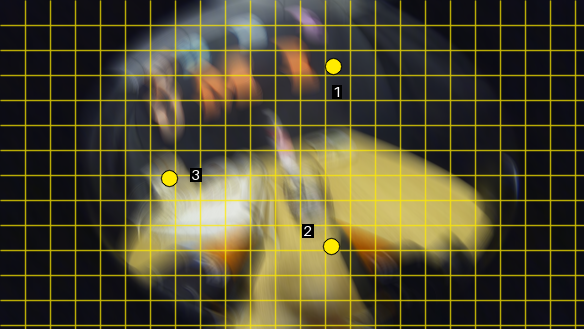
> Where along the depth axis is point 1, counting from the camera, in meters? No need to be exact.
0.60 metres
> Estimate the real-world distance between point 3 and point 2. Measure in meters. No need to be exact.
0.65 metres
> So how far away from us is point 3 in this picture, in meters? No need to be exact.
0.46 metres
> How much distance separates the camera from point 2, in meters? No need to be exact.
0.19 metres
